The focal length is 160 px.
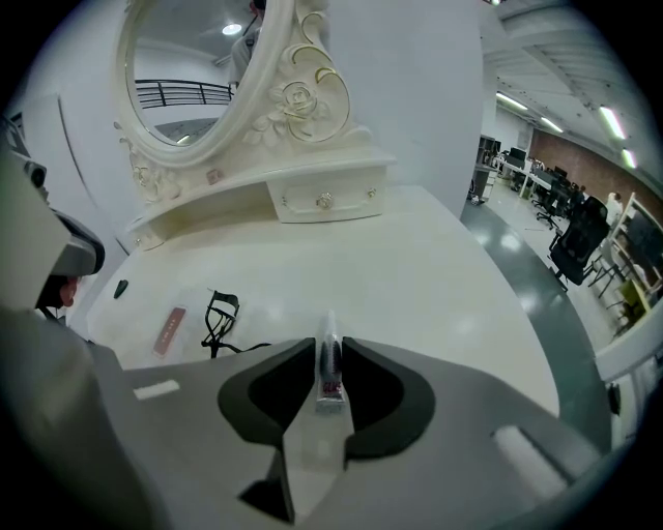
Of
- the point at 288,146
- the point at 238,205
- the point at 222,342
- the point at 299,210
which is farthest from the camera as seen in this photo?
the point at 238,205

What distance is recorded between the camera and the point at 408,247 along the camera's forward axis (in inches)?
6.82

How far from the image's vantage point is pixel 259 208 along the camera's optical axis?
1.081 ft

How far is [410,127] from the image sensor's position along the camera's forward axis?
0.783 ft

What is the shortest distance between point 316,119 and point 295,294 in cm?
28.9

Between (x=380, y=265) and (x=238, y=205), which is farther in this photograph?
(x=238, y=205)

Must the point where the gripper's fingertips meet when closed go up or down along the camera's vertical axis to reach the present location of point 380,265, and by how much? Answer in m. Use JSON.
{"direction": "up", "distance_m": 0.049}

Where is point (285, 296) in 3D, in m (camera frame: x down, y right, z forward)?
(0.034, -0.042, 0.147)

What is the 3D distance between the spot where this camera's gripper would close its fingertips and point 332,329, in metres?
0.017

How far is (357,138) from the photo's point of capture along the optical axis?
23.7 cm

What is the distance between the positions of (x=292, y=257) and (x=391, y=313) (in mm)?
127

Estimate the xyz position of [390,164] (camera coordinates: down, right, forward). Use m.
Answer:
(-0.120, 0.076, 0.166)

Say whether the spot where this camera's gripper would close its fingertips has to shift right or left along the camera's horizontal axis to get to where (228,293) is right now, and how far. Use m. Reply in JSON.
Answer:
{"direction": "left", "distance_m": 0.107}

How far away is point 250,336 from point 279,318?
3.0 centimetres

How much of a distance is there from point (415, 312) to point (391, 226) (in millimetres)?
132

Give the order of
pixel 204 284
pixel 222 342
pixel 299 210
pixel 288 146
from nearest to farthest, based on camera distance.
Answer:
pixel 222 342 → pixel 204 284 → pixel 299 210 → pixel 288 146

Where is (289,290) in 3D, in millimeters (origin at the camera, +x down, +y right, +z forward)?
(29, -38, 152)

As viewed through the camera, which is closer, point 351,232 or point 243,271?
point 243,271

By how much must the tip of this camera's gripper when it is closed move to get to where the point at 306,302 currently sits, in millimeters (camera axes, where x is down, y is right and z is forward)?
(-15, -13, 33)

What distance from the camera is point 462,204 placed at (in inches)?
13.40

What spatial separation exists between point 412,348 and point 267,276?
15.6 centimetres

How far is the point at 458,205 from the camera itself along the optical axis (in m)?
0.344

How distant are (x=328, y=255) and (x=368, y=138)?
235 millimetres

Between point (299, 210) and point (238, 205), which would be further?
point (238, 205)

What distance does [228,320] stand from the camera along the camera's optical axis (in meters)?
0.131

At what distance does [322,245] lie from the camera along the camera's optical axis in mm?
197

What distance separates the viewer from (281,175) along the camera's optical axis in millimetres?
179
